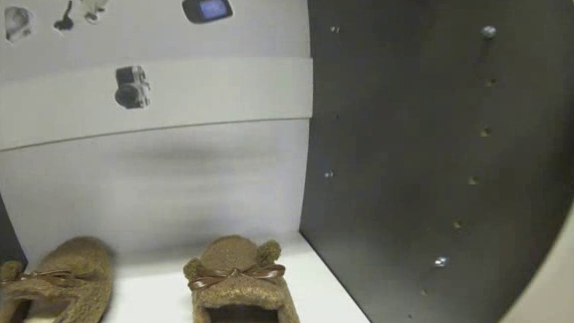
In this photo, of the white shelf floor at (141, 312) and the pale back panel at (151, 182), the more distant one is the pale back panel.
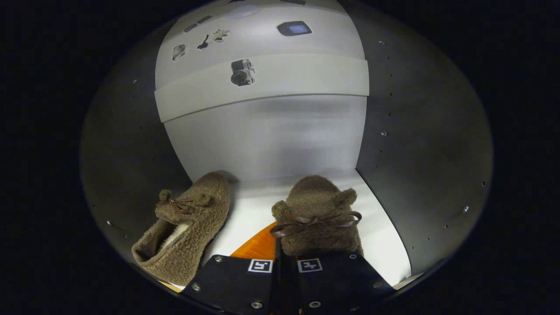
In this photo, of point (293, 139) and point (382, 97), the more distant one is point (293, 139).
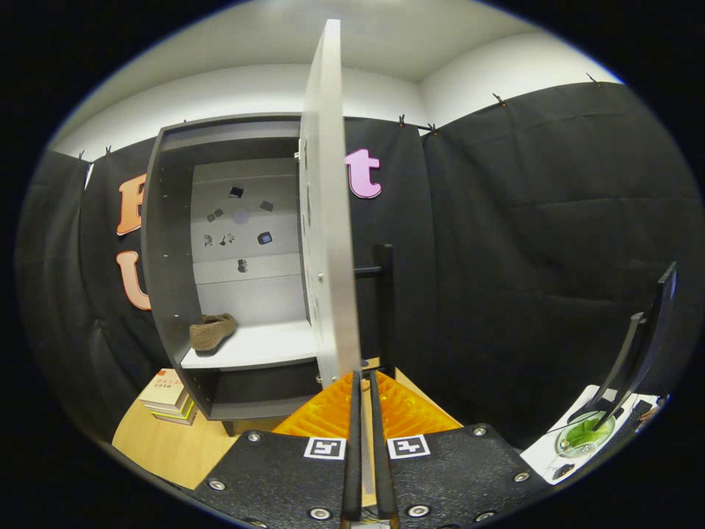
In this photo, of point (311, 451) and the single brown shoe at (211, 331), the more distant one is the single brown shoe at (211, 331).
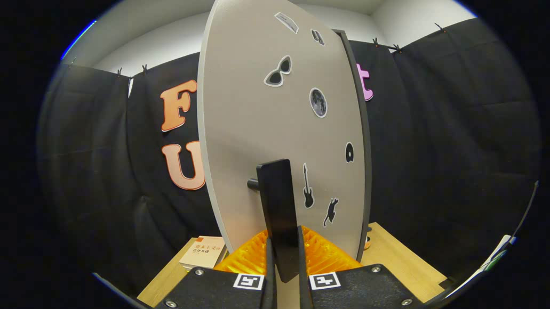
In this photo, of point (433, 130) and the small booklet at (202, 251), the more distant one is point (433, 130).
